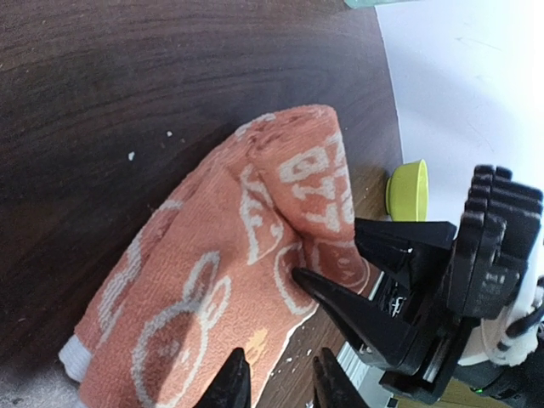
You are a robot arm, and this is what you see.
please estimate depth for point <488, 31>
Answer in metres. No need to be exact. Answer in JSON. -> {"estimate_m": 0.33}
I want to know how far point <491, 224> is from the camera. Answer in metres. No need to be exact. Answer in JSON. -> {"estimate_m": 0.06}
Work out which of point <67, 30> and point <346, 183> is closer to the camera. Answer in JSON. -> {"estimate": "point <67, 30>"}
